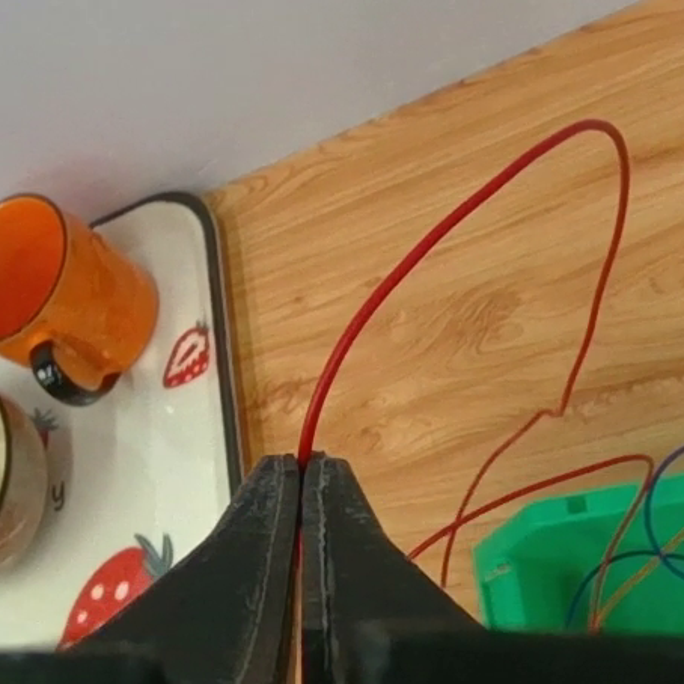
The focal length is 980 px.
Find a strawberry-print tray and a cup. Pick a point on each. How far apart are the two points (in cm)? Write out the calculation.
Strawberry-print tray: pixel (146, 458), depth ≈ 53.8 cm
Cup: pixel (51, 300), depth ≈ 49.4 cm
Gap across the image ≈ 9.4 cm
Depth gap = 53.8 − 49.4 = 4.4 cm
Total distance = √(gap across the image² + depth gap²) = √(9.4² + 4.4²) = 10.4 cm
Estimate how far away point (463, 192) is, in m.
0.50
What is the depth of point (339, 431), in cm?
48.9
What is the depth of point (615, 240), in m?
0.45
